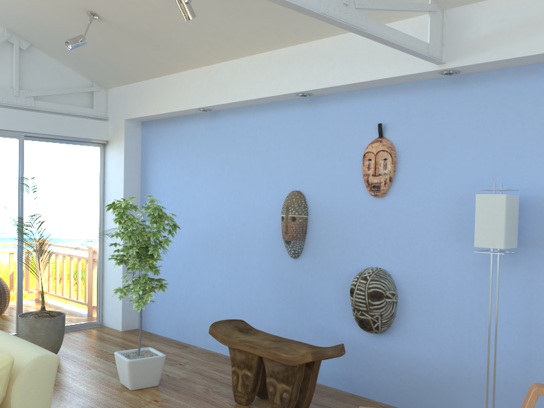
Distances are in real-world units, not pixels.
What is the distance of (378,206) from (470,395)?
4.48ft

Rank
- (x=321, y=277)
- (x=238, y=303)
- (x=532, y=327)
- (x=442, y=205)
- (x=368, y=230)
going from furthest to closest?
1. (x=238, y=303)
2. (x=321, y=277)
3. (x=368, y=230)
4. (x=442, y=205)
5. (x=532, y=327)

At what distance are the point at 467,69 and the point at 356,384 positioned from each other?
7.51 feet

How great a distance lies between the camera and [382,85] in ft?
13.0

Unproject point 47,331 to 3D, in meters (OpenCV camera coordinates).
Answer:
(-1.87, 1.06, 4.85)

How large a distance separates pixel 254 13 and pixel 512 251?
2350 mm

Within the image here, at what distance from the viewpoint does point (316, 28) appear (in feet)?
13.2

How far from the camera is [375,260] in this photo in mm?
4018

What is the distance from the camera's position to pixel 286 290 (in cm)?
462

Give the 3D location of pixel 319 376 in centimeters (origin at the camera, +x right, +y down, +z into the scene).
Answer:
(36, 132, 436)

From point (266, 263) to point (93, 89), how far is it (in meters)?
2.83

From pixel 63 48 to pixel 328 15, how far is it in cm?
370

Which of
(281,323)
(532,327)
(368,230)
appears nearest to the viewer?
(532,327)

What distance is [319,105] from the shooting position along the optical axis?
4.41 meters

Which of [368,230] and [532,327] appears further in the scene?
[368,230]

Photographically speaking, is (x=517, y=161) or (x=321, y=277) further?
(x=321, y=277)

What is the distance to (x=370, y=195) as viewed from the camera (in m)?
4.06

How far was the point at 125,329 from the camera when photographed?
605cm

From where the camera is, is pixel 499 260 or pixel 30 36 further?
pixel 30 36

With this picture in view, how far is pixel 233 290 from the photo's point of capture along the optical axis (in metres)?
5.08

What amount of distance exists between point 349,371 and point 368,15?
8.10ft

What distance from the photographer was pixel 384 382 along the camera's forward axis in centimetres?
394

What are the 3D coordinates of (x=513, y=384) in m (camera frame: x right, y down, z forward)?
(1.41, 1.06, 3.31)
